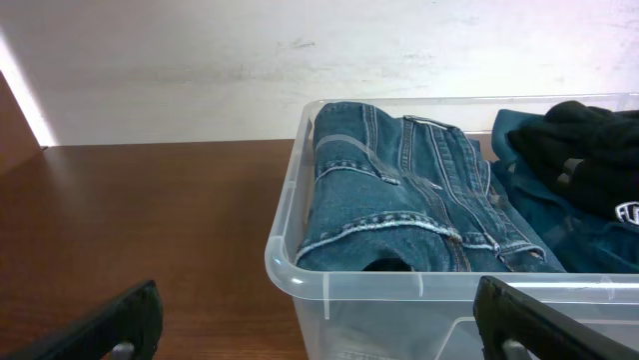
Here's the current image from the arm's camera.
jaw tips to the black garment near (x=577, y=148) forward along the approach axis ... 206 mm
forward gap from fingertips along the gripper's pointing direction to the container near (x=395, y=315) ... 63 mm
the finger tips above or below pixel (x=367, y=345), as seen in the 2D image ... above
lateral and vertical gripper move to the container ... right: 44 mm, down: 80 mm
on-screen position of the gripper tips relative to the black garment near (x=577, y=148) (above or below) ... below
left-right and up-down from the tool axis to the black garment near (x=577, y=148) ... right: 234 mm, down: 30 mm
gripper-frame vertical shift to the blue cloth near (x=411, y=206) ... down: 31 mm
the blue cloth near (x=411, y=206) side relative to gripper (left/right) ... right
